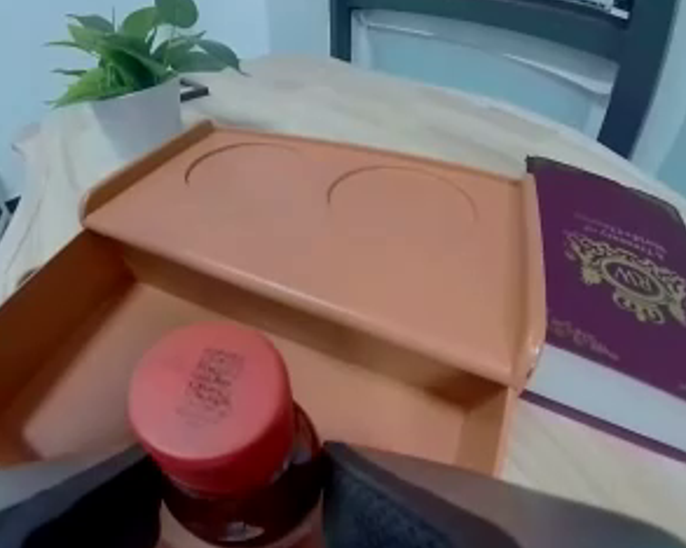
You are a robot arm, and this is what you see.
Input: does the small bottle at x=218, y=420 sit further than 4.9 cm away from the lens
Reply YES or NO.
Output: YES
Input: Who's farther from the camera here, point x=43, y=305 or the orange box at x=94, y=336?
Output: the orange box at x=94, y=336
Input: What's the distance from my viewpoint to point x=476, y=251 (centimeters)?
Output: 17.4 cm
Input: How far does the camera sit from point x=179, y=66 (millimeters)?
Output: 305 mm
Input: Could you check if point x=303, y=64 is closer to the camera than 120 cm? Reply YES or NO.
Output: YES
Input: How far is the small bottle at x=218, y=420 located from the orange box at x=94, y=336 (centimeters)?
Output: 18.5 cm
